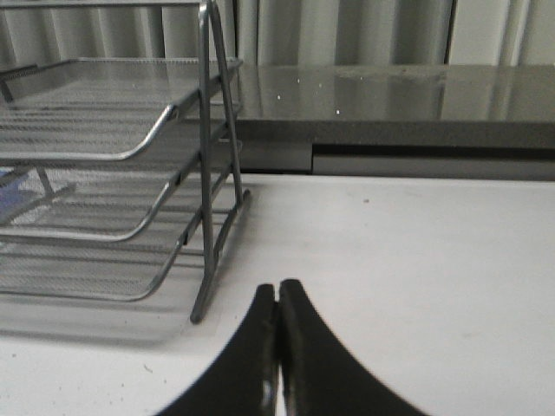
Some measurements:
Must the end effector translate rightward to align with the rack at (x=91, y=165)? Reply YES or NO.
NO
